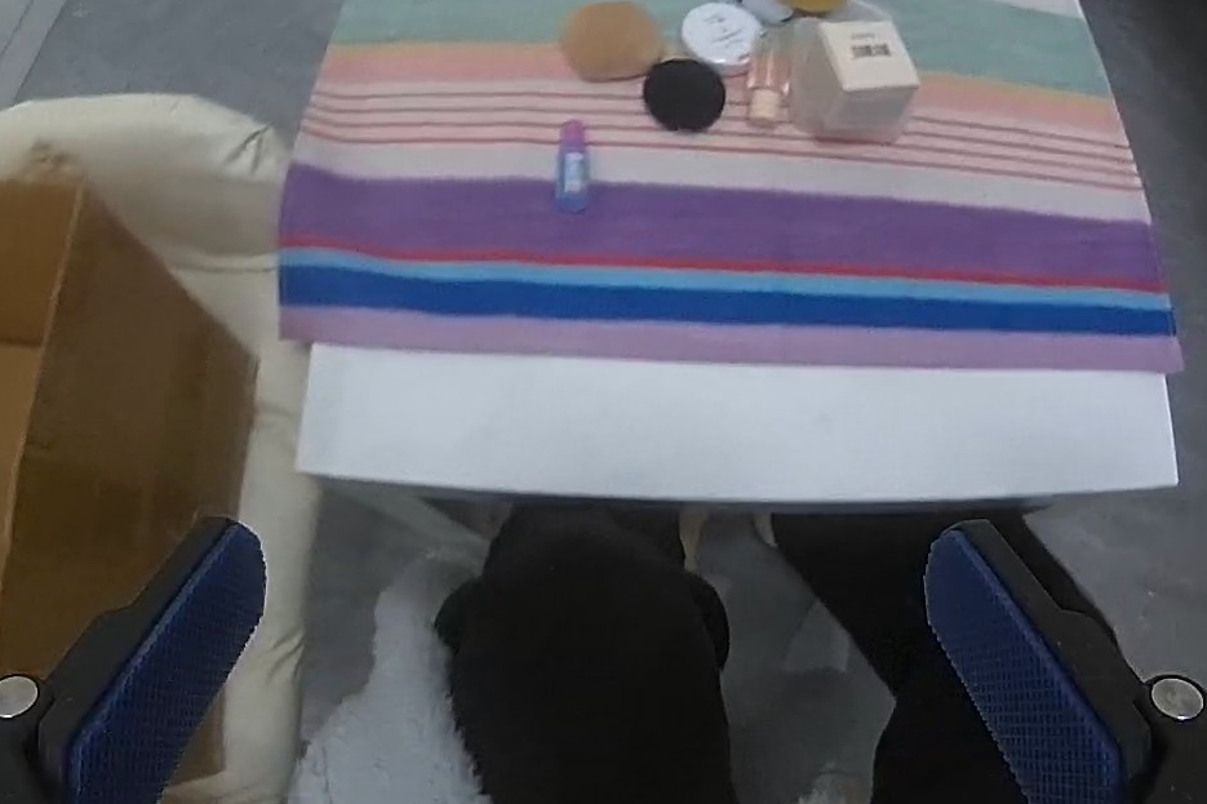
- In this photo, which edge of the lip balm faces toward the small pink bottle at (x=766, y=87): left or right?
Options: left | right
- right
- If I put my fingers on the left side of the small pink bottle at (x=766, y=87), from the camera's view, are they between the small pink bottle at (x=766, y=87) and the lip balm?
Options: no | yes
- yes
- After flipping this image so top swaps with bottom, is the carton at (x=856, y=74) on the right or left?
Options: right | left
- right
- Could the robot's hand more easily wrap fully around the tan puff at (x=609, y=40) than around the striped cloth at (x=727, y=254)?
Options: no | yes
- yes
- Ranking the objects by how close they appear to the image's bottom edge, closest first, does the lip balm rank above the tan puff at (x=609, y=40)?
Options: no | yes
- yes
